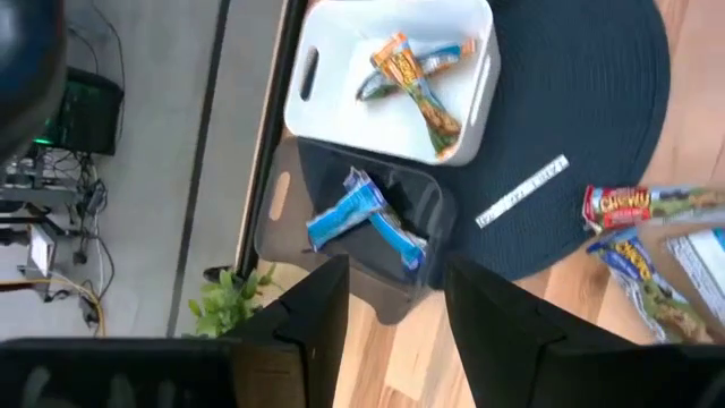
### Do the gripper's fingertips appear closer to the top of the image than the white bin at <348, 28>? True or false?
false

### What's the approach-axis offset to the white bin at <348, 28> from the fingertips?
approximately 350 millimetres

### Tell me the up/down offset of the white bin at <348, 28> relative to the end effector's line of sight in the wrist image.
103 millimetres up

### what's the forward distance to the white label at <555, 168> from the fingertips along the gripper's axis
approximately 225 millimetres

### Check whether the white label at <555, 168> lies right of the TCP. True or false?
true

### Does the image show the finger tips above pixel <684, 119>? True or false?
false

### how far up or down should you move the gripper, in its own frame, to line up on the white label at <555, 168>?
23 millimetres down

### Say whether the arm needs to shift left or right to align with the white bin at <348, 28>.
left

